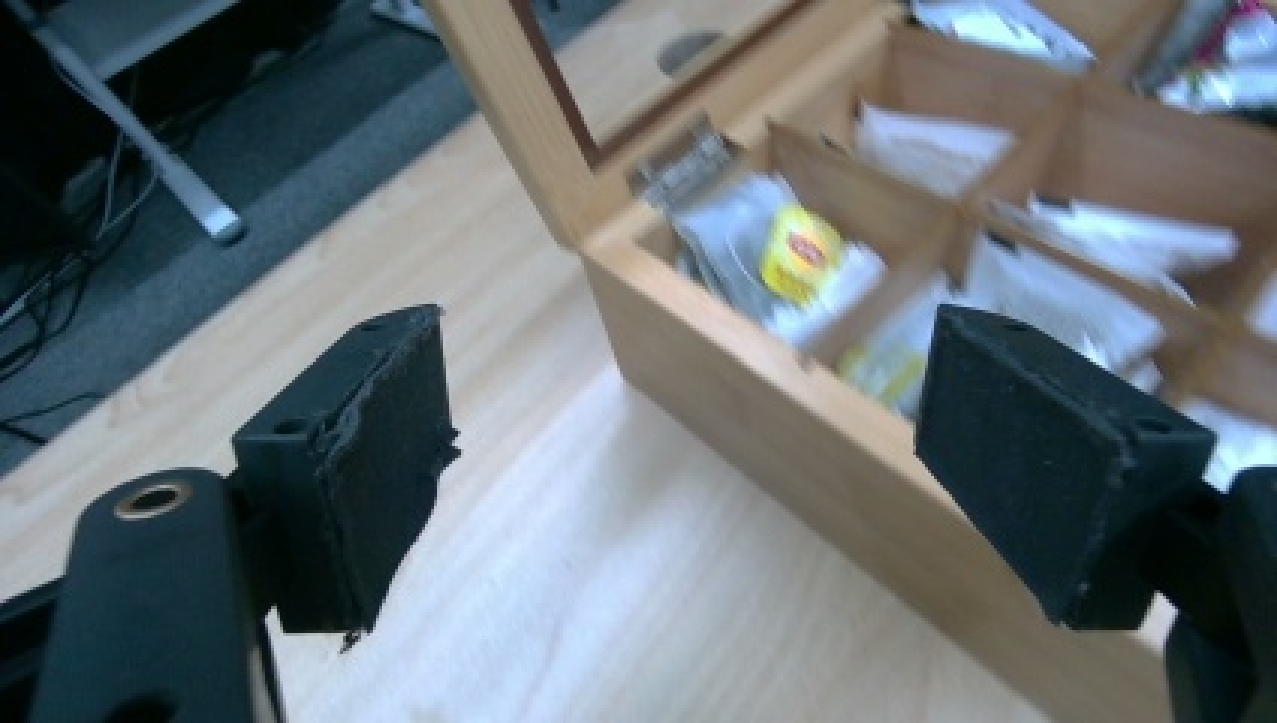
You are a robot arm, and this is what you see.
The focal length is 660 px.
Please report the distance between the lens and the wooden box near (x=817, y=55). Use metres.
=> Depth: 0.239 metres.
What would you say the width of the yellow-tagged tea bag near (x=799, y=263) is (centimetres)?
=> Maybe 2.3 centimetres.
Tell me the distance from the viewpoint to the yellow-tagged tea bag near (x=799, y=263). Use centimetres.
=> 21.4 centimetres from the camera.
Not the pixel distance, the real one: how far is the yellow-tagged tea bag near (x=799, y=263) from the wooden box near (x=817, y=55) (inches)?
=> Estimated: 3.4 inches.
